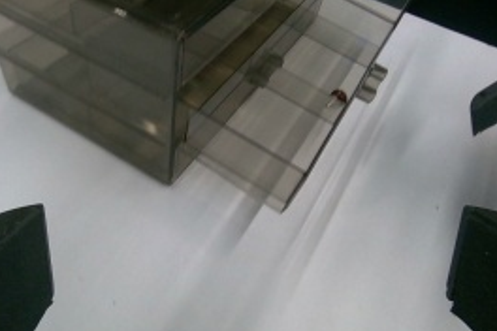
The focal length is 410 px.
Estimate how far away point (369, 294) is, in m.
0.23
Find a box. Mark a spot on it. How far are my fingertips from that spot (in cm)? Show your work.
Where the fingertips would meet: at (247, 219), depth: about 11.4 cm
Box: at (194, 63), depth: about 19.0 cm
Ahead = object depth - fingertip depth = 19.0 - 11.4 = 7.6 cm
Right of the fingertips: about -1.8 cm
Down from the fingertips: about -6.7 cm
Total distance = sqrt(ahead^2 + right^2 + down^2) = sqrt(7.6^2 + (-1.8)^2 + (-6.7)^2) = 10.3 cm
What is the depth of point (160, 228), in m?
0.24
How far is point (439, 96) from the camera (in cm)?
33.9
